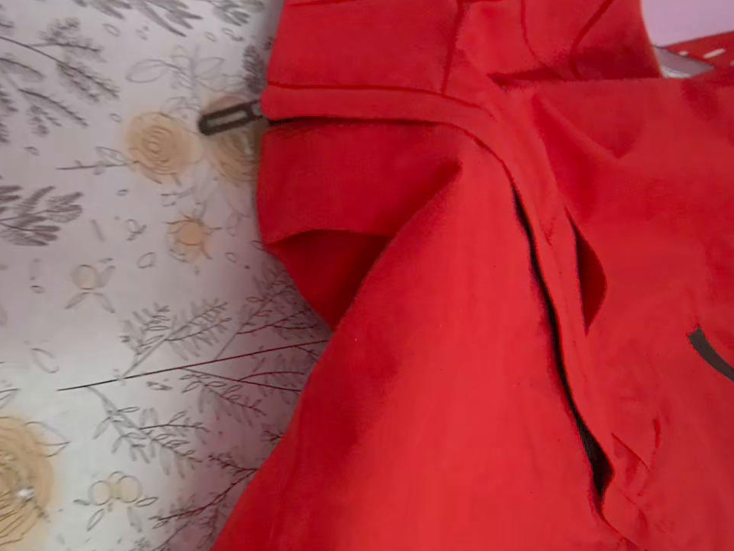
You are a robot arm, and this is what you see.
farther from camera: the spot at pixel (551, 16) than the spot at pixel (438, 405)?
Answer:
Yep
distance from the spot at pixel (551, 16) to the spot at pixel (203, 216)? Round it.
Answer:
Approximately 8 inches
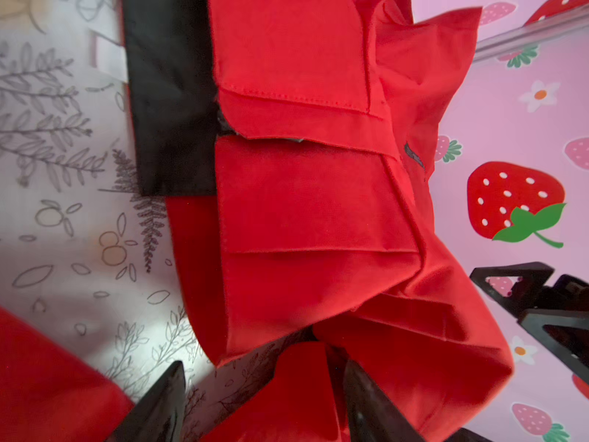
farther from camera: the spot at pixel (62, 150) than the spot at pixel (539, 258)?
Answer:
Nope
distance from the spot at pixel (111, 358) to the spot at pixel (539, 258)? Round it.
Answer:
Approximately 31 inches
